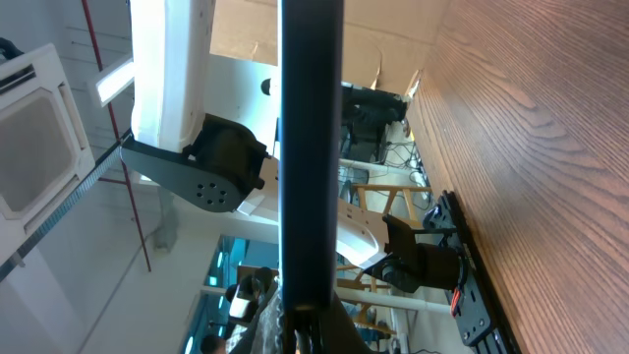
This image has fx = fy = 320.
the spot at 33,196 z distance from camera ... 2.258m
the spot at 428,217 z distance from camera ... 0.595m
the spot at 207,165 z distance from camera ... 0.322m
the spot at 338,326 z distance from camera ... 0.064m
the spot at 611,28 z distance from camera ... 0.316m
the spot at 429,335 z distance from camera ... 2.270m
